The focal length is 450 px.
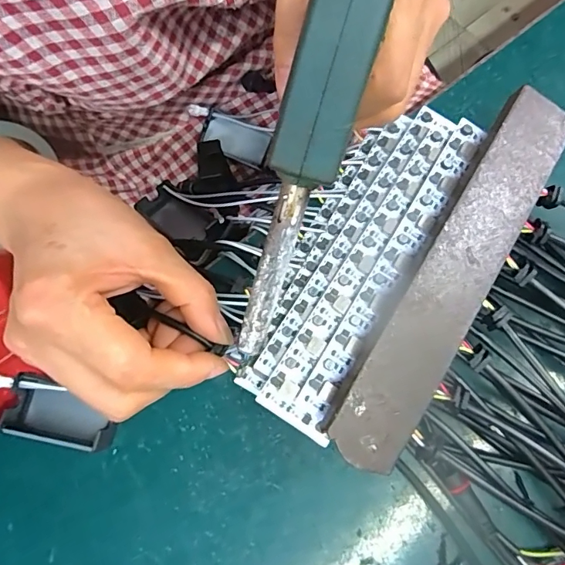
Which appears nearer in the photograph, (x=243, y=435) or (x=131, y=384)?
(x=131, y=384)

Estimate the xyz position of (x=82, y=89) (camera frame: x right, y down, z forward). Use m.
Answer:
(-0.100, -0.099, 0.234)

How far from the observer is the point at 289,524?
23.1cm

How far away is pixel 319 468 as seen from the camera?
0.235 m

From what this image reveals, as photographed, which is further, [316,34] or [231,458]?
[231,458]

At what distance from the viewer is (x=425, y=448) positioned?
0.207m

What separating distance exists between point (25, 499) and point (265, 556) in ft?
0.411

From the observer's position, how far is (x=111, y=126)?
0.328m

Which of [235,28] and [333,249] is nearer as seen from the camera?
[333,249]

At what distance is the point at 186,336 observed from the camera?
234 millimetres

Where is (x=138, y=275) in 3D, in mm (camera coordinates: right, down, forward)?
(-64, -4, 211)

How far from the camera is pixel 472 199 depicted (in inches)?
8.26

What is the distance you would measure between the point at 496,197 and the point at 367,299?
0.080 m

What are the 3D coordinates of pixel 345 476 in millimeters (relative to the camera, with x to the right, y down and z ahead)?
(33, 98, 233)

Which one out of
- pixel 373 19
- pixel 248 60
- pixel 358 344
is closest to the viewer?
pixel 373 19

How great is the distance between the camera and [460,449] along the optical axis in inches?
8.47

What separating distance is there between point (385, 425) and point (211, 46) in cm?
22.7

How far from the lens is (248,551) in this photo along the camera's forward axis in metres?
0.229

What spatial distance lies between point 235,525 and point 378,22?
0.757 ft

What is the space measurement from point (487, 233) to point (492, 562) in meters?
0.156

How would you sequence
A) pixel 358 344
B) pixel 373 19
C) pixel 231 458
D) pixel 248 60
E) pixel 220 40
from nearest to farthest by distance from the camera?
pixel 373 19, pixel 358 344, pixel 231 458, pixel 220 40, pixel 248 60

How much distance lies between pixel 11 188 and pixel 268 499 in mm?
195

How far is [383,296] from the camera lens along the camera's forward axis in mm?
222
